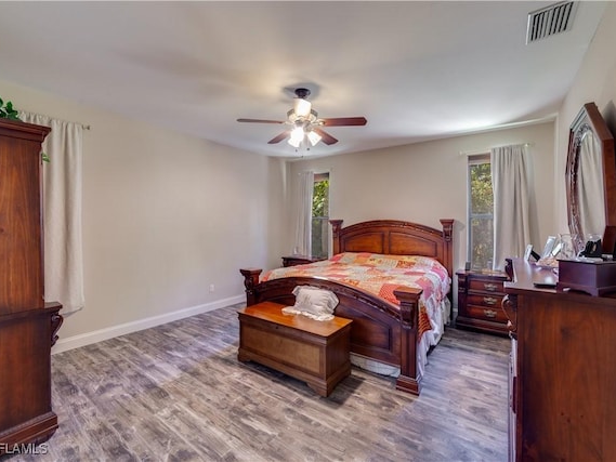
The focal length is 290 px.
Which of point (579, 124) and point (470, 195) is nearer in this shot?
point (579, 124)

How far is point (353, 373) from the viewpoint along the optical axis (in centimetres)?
271

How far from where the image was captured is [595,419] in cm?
109

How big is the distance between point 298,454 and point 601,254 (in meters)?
1.93

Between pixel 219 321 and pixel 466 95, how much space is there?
13.5 feet

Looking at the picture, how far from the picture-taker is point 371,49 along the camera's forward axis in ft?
6.96

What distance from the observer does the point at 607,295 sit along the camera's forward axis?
111 cm

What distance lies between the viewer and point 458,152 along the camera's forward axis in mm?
4239

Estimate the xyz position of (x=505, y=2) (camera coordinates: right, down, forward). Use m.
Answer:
(1.15, -1.33, 1.65)

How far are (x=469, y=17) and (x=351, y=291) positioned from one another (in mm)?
2254

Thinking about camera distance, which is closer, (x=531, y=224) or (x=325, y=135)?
(x=325, y=135)

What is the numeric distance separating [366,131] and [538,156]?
224 centimetres

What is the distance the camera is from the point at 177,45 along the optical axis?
2160mm

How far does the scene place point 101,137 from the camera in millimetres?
3557

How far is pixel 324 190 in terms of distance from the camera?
5721 mm

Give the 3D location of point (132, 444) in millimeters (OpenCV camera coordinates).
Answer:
(-1110, 1356, 1908)

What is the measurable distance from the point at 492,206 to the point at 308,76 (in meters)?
3.15

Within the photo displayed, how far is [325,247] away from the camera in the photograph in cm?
566

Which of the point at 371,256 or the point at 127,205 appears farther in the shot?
the point at 371,256

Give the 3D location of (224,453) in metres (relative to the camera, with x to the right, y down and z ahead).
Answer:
(-0.50, 1.36, 1.81)

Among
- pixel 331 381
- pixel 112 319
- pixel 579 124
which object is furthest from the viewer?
pixel 112 319

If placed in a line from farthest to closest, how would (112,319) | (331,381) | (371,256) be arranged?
(371,256) > (112,319) > (331,381)

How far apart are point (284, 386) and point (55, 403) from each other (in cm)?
175
